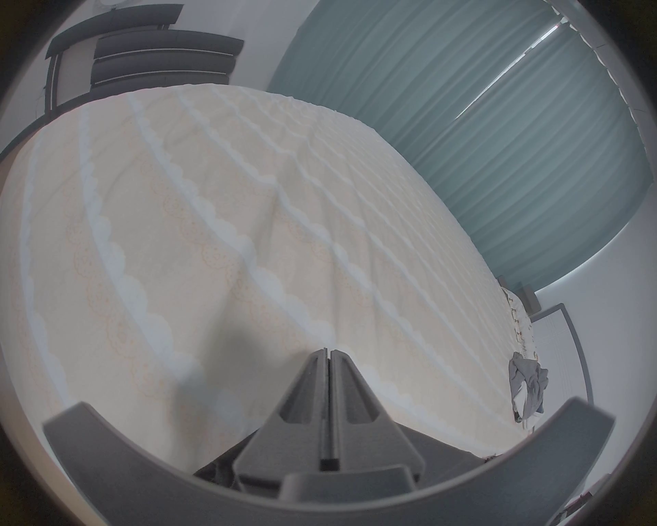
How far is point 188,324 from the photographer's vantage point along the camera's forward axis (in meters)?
0.083

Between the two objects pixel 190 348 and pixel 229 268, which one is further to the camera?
pixel 229 268

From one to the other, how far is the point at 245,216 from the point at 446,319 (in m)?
0.316

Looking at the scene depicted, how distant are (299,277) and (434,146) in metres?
1.490

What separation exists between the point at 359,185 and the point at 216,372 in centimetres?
32.7

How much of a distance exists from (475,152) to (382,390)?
5.107 feet

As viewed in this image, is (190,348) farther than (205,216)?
No

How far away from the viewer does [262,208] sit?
155 mm

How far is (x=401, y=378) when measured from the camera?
0.148 metres

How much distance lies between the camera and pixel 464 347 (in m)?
0.250

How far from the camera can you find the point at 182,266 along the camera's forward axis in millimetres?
95

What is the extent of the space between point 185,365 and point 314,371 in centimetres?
7.1

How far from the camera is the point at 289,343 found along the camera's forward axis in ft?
0.371

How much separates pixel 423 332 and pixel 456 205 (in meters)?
1.430

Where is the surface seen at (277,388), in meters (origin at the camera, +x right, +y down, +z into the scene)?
(-0.031, 0.077, 0.094)

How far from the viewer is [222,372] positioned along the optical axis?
0.269 ft

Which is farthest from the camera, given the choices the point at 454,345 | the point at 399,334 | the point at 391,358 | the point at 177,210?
the point at 454,345

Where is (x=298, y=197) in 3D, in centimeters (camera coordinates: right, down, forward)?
(-3.3, -7.4, 19.2)

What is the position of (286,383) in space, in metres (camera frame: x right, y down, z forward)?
(-0.026, 0.076, 0.098)

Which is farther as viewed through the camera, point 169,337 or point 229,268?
point 229,268

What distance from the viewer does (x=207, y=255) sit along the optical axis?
0.108 m

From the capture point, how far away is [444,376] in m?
0.185

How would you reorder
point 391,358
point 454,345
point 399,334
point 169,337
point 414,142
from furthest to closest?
point 414,142
point 454,345
point 399,334
point 391,358
point 169,337
